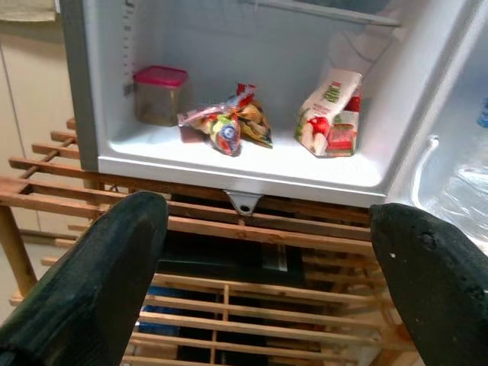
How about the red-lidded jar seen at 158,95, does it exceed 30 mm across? yes
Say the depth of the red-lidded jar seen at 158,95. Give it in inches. Close to 17.3 in.
